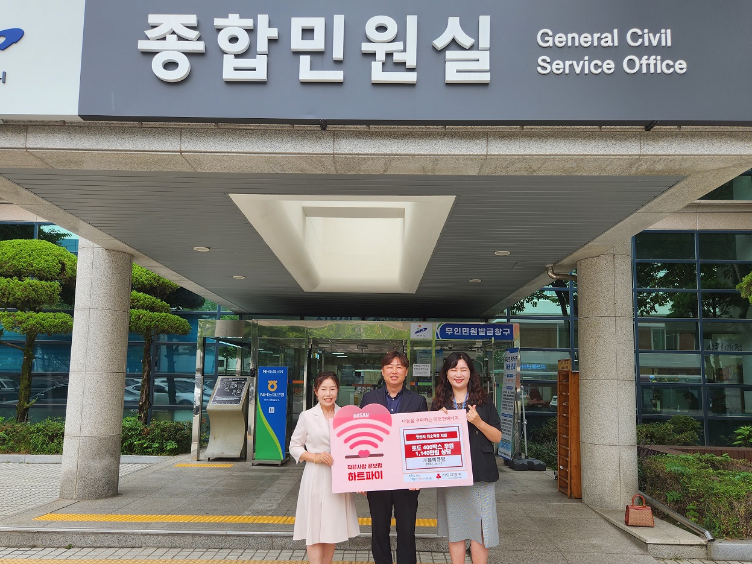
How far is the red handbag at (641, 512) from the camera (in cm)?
563.1
